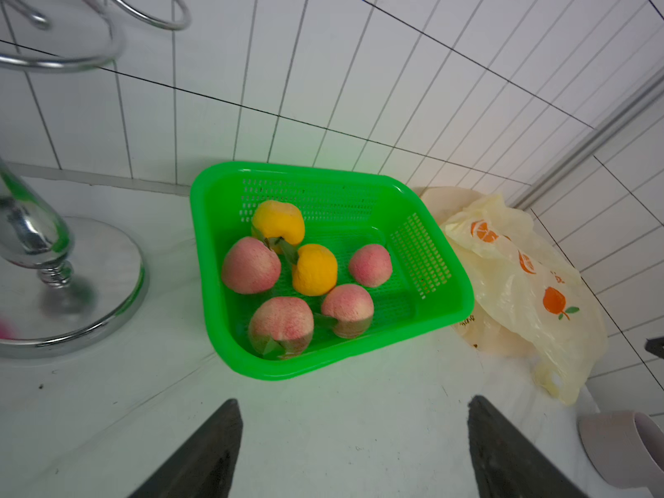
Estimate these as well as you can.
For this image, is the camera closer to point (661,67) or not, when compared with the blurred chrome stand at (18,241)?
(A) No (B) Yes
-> (A) No
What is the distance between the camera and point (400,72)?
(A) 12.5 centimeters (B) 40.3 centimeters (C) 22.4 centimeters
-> (B) 40.3 centimeters
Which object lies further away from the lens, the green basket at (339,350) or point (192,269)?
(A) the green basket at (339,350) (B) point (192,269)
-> (B) point (192,269)
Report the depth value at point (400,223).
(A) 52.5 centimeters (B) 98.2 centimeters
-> (A) 52.5 centimeters
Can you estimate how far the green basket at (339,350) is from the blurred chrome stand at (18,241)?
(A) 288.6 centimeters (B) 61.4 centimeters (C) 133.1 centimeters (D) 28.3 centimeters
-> (D) 28.3 centimeters
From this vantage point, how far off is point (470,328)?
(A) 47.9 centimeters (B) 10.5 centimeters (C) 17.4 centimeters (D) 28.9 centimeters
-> (A) 47.9 centimeters
